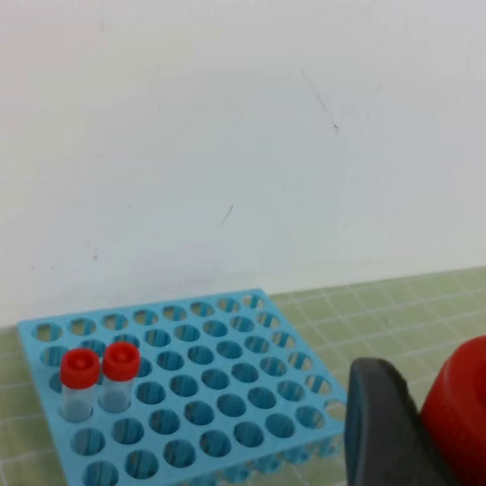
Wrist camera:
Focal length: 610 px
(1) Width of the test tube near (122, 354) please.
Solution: Roughly 2.2 cm.
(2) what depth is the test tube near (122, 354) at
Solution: Around 49.3 cm.
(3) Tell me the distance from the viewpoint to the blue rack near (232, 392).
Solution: The blue rack near (232, 392) sits about 56.3 cm away.
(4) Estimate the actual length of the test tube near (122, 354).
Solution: Approximately 6.2 cm.
